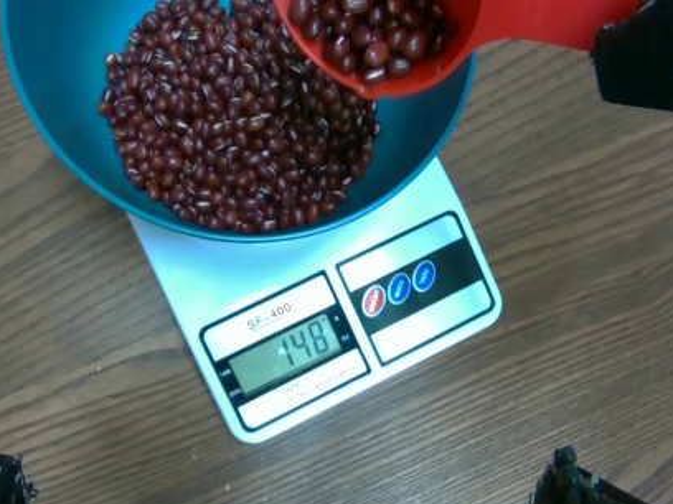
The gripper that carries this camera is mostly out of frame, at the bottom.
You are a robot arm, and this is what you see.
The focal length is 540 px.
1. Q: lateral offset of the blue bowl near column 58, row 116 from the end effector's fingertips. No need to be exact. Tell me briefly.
3 in left, approximately.
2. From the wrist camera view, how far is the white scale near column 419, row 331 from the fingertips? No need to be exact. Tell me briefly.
That's about 7 in.
